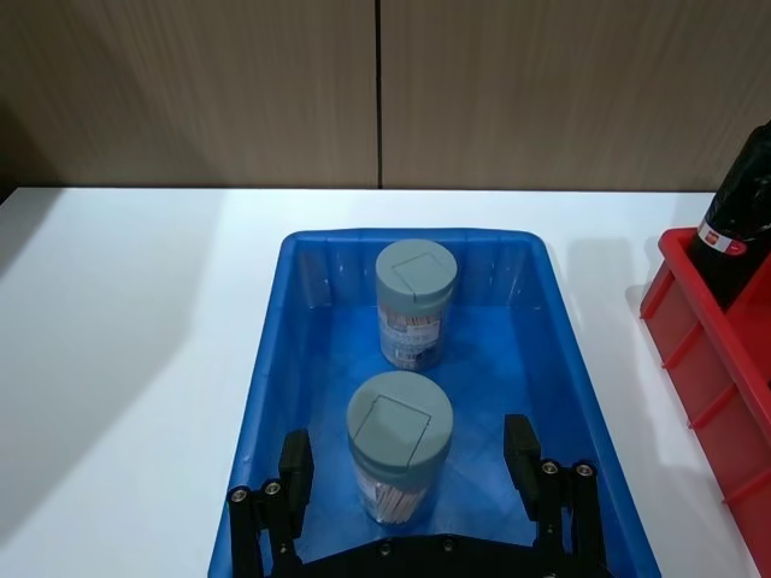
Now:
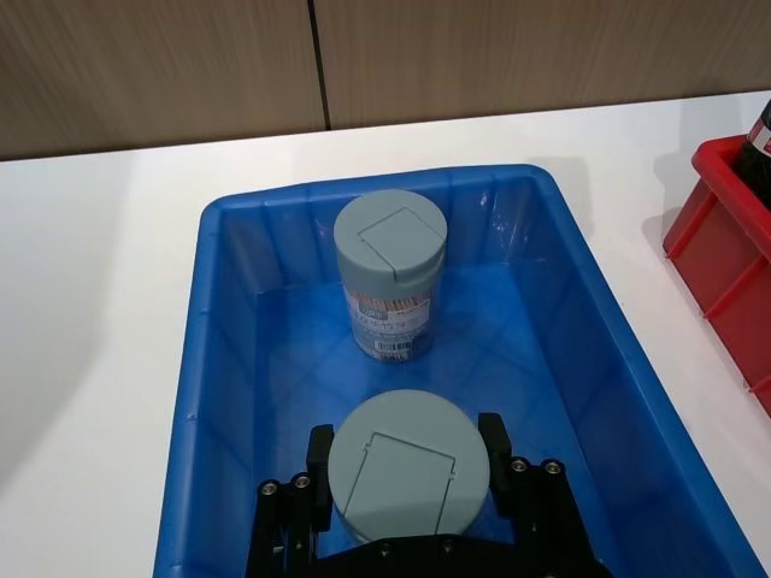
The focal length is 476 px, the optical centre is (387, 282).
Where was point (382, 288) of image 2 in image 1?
[405, 306]
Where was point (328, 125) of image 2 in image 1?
[380, 185]
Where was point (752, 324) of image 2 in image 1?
[694, 375]
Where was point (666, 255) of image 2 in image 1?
[640, 316]
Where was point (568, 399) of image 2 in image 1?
[538, 413]
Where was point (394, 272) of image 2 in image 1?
[414, 296]
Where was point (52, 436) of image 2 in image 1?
[151, 390]
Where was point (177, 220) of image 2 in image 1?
[255, 246]
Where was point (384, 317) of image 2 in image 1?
[405, 330]
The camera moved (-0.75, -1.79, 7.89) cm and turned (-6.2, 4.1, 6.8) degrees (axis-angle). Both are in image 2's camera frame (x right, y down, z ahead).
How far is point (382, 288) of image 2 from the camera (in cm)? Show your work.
Match in image 1: (405, 306)
Lens distortion: small
With the camera's turn undone = (405, 306) rotated by (6.2, -4.1, -6.8) degrees = (371, 254)
Parallax in y = 254 - 288 = -34 px
Pixels from centre = 254 - 282 = -28 px
Depth = (focal length · move down - pixels from centre · move ahead) / parallax = (476 · (-1.79) - (-28) · 7.89) / (-34) = (-852.04 - (-220.92)) / (-34) = -631.12 / (-34) = 18.6 cm
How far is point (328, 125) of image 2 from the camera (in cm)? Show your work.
Match in image 1: (380, 185)
Lens distortion: small
With the camera's turn undone = (380, 185) rotated by (6.2, -4.1, -6.8) degrees = (330, 133)
Parallax in y = 133 - 125 = 8 px, too small to triangulate
Depth by eye ≈ 38.7 cm
